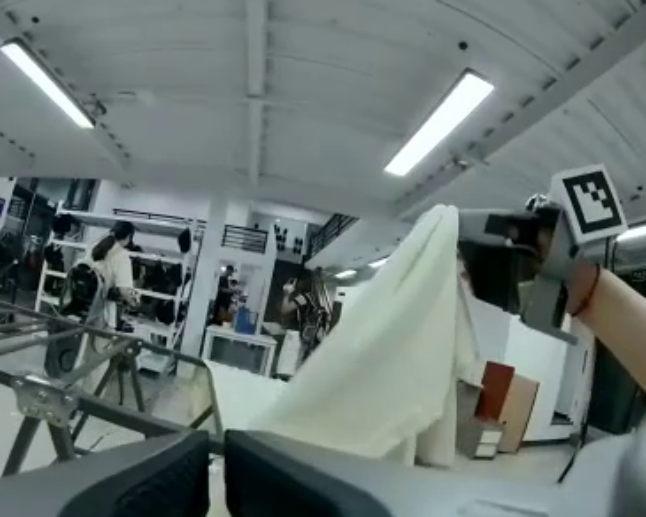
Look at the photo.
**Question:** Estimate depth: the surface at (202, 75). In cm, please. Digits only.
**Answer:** 194.7

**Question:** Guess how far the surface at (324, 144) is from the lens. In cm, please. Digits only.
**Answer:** 291.8

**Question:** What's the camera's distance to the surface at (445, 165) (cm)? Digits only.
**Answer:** 299.3

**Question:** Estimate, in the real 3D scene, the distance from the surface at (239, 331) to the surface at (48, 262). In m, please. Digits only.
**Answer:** 2.761

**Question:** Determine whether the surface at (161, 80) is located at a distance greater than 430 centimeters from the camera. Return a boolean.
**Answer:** False

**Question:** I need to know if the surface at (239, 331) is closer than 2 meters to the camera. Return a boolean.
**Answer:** False

